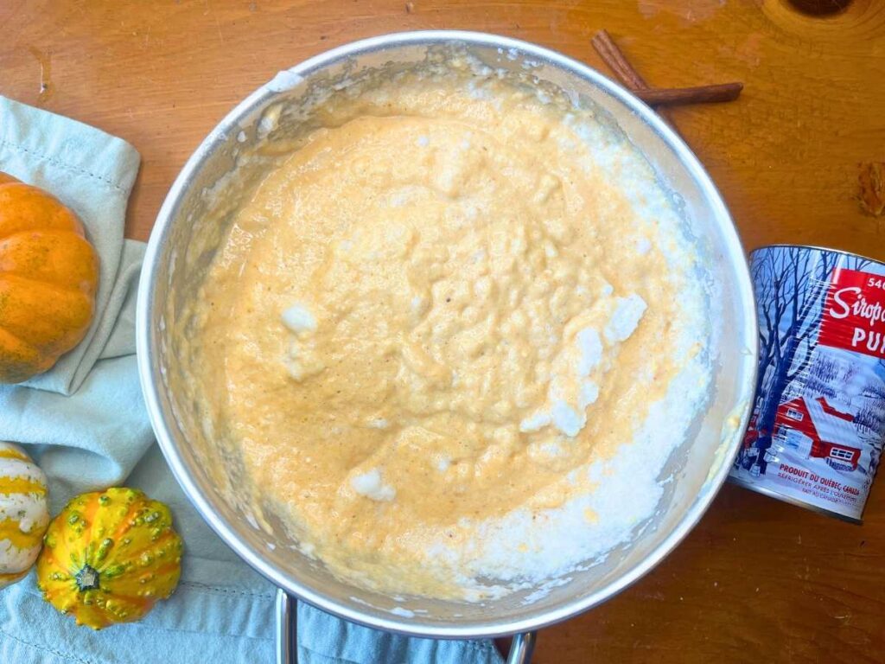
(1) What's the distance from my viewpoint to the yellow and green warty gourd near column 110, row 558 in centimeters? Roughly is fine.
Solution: 51
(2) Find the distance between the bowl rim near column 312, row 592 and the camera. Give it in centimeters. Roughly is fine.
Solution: 47
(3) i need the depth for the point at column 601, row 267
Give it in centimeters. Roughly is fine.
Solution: 53
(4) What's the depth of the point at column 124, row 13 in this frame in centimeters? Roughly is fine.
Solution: 56
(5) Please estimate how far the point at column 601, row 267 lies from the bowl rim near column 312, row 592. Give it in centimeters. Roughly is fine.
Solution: 21
